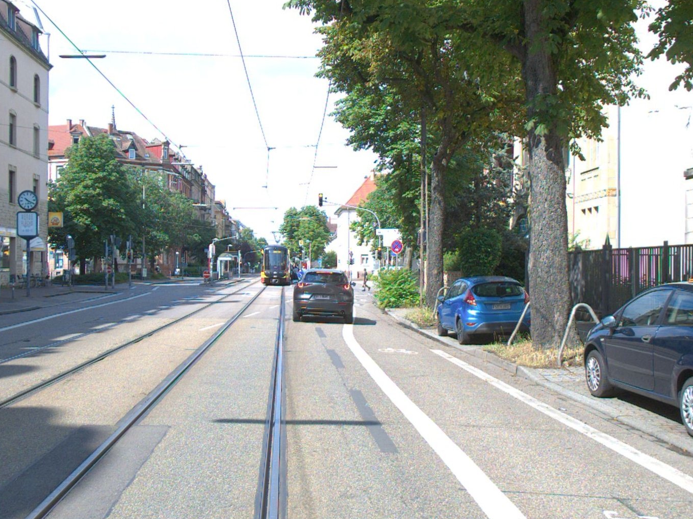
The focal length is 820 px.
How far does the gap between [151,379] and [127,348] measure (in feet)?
14.7

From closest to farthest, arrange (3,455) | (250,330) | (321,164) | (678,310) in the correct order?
1. (3,455)
2. (678,310)
3. (250,330)
4. (321,164)

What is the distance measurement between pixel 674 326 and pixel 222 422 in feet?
16.1

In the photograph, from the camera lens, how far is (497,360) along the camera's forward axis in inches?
591

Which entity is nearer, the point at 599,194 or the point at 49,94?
the point at 599,194

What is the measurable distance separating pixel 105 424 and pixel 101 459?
143 centimetres

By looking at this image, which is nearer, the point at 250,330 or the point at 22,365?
the point at 22,365

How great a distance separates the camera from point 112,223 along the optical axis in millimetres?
76477

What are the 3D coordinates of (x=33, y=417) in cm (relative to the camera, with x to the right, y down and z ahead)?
(-319, 154, 820)

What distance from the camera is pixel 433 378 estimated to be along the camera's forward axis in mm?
12285

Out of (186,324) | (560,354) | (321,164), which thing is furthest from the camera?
(321,164)

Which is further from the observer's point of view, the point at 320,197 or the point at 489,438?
the point at 320,197

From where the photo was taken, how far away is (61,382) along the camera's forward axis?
10772 millimetres

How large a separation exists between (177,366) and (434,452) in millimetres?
6643

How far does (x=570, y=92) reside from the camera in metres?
15.8

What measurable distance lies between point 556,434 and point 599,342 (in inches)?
117

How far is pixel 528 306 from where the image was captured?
16624mm

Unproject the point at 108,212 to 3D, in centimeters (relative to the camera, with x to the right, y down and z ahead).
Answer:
(-2218, -418, 7582)

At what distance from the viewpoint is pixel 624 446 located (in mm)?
7808

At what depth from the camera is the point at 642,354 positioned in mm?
9567

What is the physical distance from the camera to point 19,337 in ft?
59.9

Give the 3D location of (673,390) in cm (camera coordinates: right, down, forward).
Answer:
(352, 135, 909)

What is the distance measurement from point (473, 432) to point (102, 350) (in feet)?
29.9
